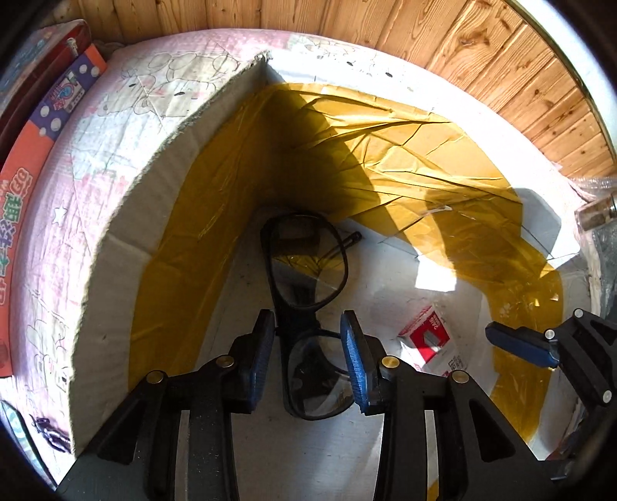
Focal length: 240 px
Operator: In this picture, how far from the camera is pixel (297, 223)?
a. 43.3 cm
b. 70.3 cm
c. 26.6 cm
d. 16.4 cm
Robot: d
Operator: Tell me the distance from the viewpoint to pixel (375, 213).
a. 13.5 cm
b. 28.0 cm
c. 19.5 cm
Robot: a
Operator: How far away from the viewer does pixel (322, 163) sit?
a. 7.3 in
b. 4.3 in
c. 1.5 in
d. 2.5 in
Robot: b
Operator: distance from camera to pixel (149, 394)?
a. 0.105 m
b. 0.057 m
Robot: b
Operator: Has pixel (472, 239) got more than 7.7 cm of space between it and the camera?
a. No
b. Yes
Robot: b
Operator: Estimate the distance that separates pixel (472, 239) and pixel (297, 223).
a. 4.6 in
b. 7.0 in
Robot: a
